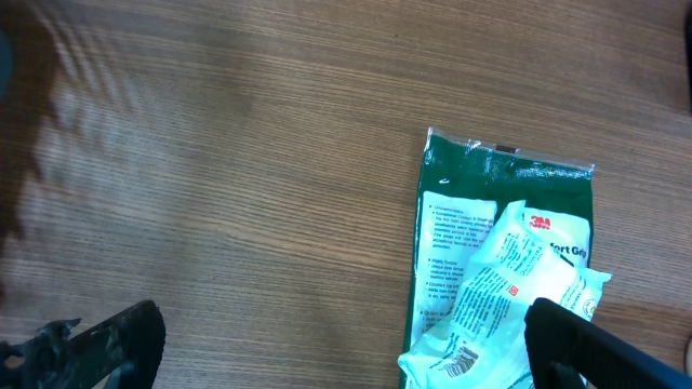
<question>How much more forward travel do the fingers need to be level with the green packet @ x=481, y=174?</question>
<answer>16.1cm more.</answer>
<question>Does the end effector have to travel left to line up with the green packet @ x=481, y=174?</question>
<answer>no</answer>
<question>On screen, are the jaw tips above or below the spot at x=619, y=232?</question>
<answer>The jaw tips appear below the spot at x=619, y=232 in the frame.</answer>
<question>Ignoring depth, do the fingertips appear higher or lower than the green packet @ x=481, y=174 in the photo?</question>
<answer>In the photo, the fingertips appear lower than the green packet @ x=481, y=174.</answer>
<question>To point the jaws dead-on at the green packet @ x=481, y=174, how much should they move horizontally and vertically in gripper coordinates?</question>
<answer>Move 9.6cm right and 2.4cm down.</answer>
